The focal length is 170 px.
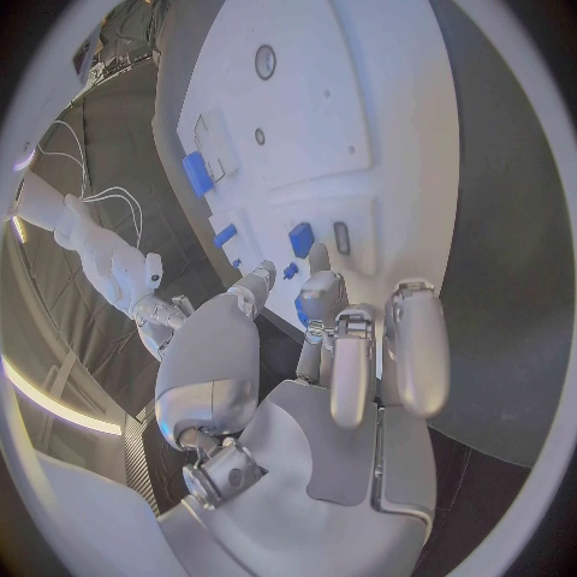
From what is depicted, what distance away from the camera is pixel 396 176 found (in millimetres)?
76

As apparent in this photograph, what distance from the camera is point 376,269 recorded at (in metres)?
0.12

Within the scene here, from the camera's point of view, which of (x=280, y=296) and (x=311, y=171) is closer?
(x=311, y=171)

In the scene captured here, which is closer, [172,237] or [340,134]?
[340,134]

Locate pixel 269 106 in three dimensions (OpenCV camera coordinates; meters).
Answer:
(-0.016, -0.111, 0.094)

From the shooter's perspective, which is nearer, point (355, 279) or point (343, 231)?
point (343, 231)

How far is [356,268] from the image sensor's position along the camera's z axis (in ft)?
0.43

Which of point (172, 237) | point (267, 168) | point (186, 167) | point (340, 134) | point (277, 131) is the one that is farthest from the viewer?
point (172, 237)

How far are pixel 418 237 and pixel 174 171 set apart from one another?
60.3 cm

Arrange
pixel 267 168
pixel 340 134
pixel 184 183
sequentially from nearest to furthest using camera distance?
pixel 340 134 < pixel 267 168 < pixel 184 183

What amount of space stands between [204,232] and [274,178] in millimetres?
451

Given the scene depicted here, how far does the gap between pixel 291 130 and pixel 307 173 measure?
0.03m

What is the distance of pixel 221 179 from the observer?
0.705 feet

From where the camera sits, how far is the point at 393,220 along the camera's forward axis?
0.09 metres

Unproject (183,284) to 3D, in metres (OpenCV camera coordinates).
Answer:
(-0.734, -0.031, 0.972)

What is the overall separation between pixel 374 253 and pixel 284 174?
0.293 ft

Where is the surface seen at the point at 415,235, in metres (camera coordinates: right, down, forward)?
(0.080, -0.028, 0.086)

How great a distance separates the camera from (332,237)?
131mm

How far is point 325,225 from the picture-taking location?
0.13m

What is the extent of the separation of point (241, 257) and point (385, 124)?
28.1 centimetres

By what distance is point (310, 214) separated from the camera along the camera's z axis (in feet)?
0.44

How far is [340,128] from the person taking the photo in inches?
2.98
